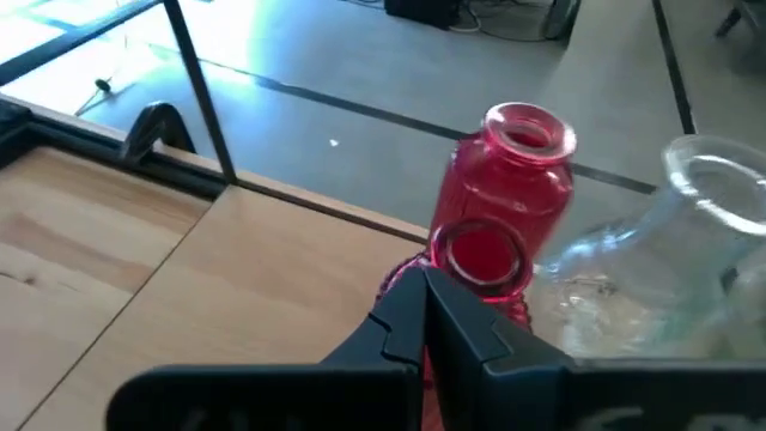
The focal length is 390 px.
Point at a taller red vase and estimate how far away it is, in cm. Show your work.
Pixel: (506, 184)
Edges: (450, 161), (569, 193)
Apparent size = √((569 − 450)² + (193 − 161)²) = 123 px
True size ≈ 4.8 cm
Depth = focal length × true size / apparent size = 390 × 4.8 / 123 = 15.2 cm
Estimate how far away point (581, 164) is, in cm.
177.7
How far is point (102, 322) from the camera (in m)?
0.262
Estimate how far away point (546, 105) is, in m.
2.058
